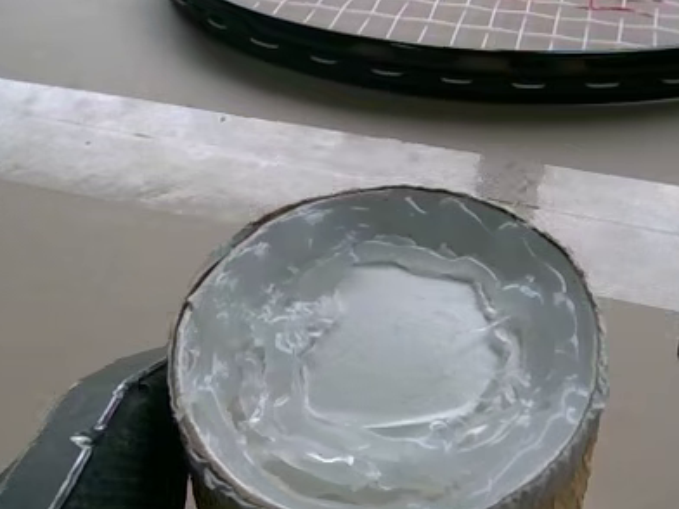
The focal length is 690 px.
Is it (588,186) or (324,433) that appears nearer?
(324,433)

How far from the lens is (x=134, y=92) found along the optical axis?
0.244m

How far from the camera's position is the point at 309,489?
66mm

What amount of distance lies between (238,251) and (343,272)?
0.013 meters

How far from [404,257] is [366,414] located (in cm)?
2.2

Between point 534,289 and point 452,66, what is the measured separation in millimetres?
159

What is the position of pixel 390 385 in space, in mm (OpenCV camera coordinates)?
(6, 14, 74)

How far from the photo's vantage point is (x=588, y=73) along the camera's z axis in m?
0.218

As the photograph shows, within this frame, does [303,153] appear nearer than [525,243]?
No

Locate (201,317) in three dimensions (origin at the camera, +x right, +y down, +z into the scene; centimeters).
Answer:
(-1.5, 0.7, 7.7)

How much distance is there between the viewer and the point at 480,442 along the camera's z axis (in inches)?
2.70

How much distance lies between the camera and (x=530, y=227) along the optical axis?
0.085 meters

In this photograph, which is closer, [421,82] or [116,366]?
[116,366]

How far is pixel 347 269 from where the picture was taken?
8.4cm

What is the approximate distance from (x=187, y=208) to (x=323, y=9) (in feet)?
0.357

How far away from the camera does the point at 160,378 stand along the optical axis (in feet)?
0.279

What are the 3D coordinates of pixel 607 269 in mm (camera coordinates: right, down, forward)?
(69, 4, 172)

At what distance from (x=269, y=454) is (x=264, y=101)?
0.187m

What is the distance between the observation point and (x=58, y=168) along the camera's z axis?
21.3cm

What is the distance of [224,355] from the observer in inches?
2.96

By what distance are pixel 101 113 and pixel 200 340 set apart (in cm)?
18.0
